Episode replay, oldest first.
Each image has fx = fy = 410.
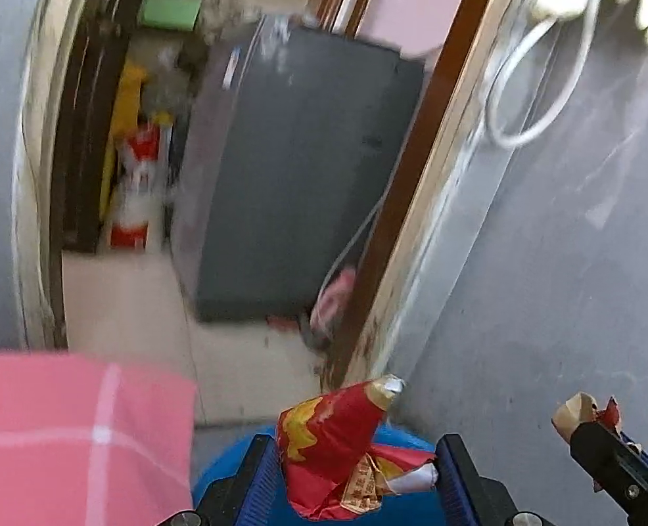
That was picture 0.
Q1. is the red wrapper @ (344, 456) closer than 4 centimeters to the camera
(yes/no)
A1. No.

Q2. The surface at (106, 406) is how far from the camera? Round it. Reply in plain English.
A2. The photo places the surface at (106, 406) at a depth of 19 centimeters.

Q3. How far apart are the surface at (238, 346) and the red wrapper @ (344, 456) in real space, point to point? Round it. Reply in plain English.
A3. From the surface at (238, 346) to the red wrapper @ (344, 456) it is 102 centimeters.

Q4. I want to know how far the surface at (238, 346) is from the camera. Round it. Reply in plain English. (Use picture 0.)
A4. The photo places the surface at (238, 346) at a depth of 108 centimeters.

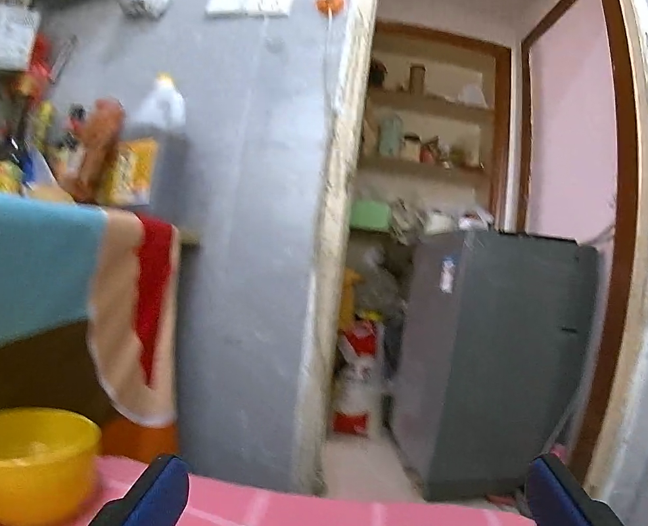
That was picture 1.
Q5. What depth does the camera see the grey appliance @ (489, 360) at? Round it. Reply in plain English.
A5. The photo places the grey appliance @ (489, 360) at a depth of 104 centimeters.

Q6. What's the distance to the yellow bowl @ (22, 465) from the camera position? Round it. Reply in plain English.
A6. The yellow bowl @ (22, 465) has a depth from the camera of 18 centimeters.

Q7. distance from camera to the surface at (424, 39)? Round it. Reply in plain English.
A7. In camera coordinates, the surface at (424, 39) has a depth of 189 centimeters.

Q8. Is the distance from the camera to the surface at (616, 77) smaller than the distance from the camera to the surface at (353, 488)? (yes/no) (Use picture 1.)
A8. Yes.

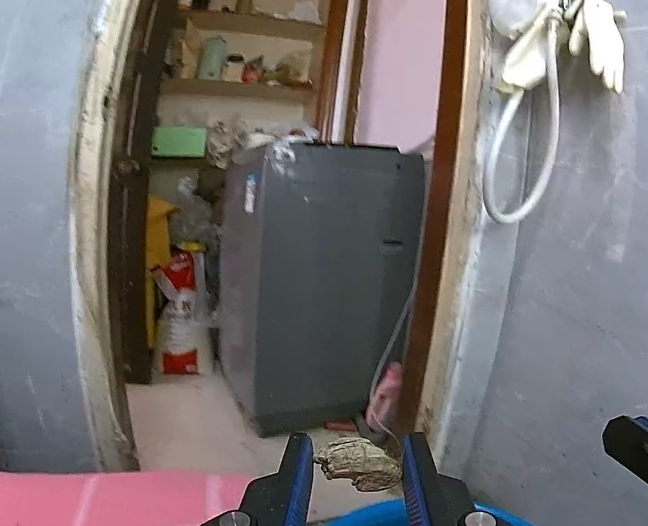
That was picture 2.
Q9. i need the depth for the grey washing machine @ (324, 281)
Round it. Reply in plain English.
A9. Seen from the camera, the grey washing machine @ (324, 281) lies at a depth of 109 centimeters.

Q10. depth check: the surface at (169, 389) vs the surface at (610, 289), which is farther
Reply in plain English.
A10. Between the surface at (610, 289) and the surface at (169, 389), the one that lies farther from the camera is the surface at (169, 389).

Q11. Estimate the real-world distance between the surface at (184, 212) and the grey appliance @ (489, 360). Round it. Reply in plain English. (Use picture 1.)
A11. From the surface at (184, 212) to the grey appliance @ (489, 360) it is 87 centimeters.

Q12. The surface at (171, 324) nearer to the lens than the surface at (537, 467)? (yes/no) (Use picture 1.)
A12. No.

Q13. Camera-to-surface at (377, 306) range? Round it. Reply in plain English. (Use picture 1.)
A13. Measured from the camera, the surface at (377, 306) is 169 centimeters away.

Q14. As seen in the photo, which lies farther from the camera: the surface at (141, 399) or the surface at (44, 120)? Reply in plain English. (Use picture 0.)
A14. Between the surface at (141, 399) and the surface at (44, 120), the one lying at greater depth is the surface at (44, 120).

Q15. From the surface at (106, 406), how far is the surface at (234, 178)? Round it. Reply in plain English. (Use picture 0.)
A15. Straight-line distance, the surface at (106, 406) to the surface at (234, 178): 81 centimeters.

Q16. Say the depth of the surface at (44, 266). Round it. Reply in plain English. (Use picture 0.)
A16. The surface at (44, 266) has a depth from the camera of 55 centimeters.

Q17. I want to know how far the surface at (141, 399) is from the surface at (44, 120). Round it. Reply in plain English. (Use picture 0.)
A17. As the crow flies, the surface at (141, 399) to the surface at (44, 120) is 47 centimeters.

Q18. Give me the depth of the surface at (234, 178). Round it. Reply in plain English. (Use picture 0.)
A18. The z-distance from the camera to the surface at (234, 178) is 95 centimeters.

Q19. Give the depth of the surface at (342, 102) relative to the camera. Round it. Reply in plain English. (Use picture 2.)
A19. By my estimate, the surface at (342, 102) is 181 centimeters from the camera.

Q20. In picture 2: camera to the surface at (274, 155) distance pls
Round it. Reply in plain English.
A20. The distance from the camera to the surface at (274, 155) is 98 centimeters.

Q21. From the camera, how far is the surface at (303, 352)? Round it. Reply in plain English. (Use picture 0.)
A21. By my estimate, the surface at (303, 352) is 114 centimeters from the camera.

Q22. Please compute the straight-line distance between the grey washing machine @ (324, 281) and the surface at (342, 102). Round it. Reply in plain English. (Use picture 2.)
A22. distance from the grey washing machine @ (324, 281) to the surface at (342, 102) is roughly 109 centimeters

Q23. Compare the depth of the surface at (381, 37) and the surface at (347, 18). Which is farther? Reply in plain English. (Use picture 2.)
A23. Ranking the surface at (381, 37) and the surface at (347, 18) by depth, the farther comes out as the surface at (347, 18).

